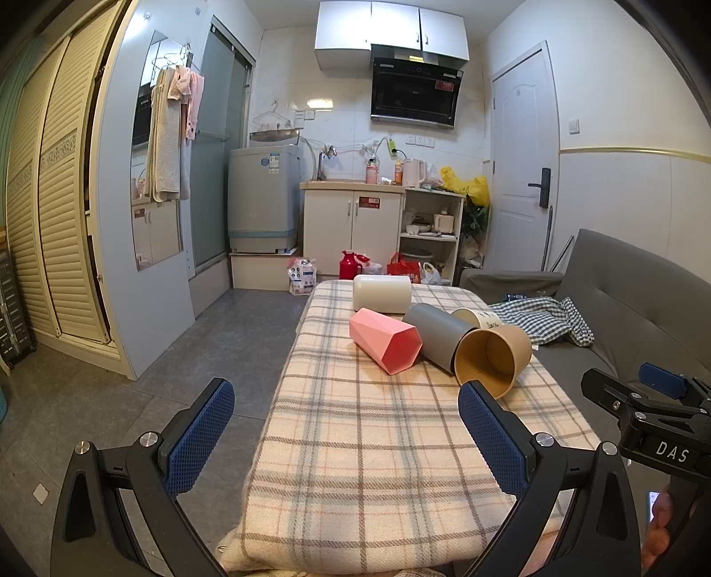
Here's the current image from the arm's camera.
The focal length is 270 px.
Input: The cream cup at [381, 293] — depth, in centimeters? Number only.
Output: 48.0
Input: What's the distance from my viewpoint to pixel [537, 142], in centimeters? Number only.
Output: 117.9
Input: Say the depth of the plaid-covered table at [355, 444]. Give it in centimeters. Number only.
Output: 23.7
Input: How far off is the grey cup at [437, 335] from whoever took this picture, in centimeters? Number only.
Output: 34.2
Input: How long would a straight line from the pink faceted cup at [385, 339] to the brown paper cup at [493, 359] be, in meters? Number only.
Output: 0.169
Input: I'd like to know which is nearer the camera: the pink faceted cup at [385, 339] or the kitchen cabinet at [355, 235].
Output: pink faceted cup
